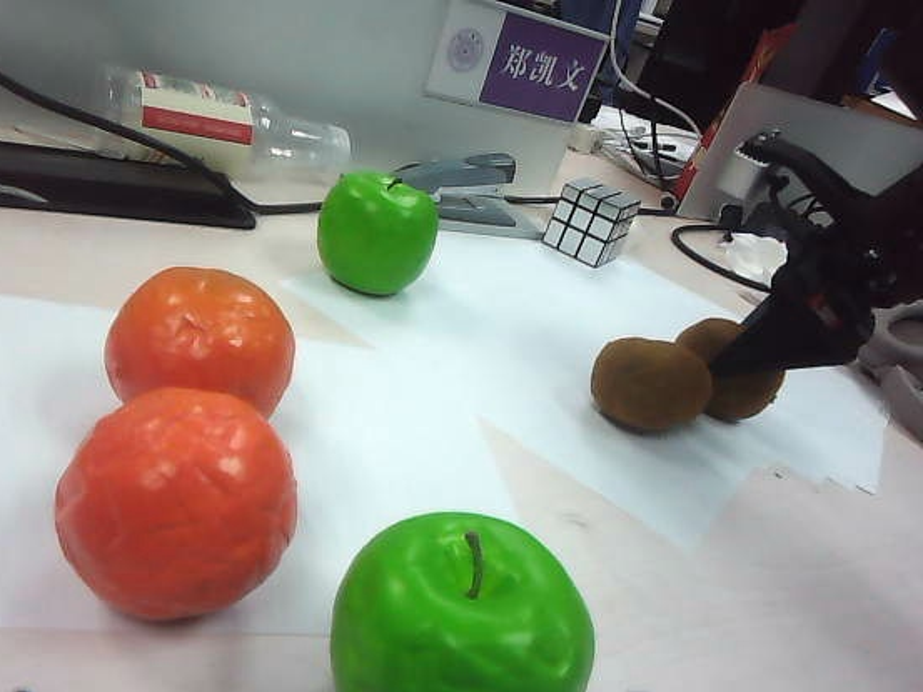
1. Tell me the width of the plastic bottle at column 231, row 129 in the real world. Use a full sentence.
A grasp on the plastic bottle at column 231, row 129 requires a jaw opening of about 6.2 centimeters.
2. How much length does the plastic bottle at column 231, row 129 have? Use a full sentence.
The estimated length of the plastic bottle at column 231, row 129 is 20.2 centimeters.
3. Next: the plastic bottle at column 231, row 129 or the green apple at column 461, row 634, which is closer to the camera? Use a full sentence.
Comparing the plastic bottle at column 231, row 129 with the green apple at column 461, row 634, the nearer to the camera is the green apple.
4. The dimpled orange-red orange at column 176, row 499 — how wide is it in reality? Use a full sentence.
The true width of the dimpled orange-red orange at column 176, row 499 is 7.2 centimeters.
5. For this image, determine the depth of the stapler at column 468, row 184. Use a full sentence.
From the viewpoint of this photo, the stapler at column 468, row 184 is 67.6 centimeters away.
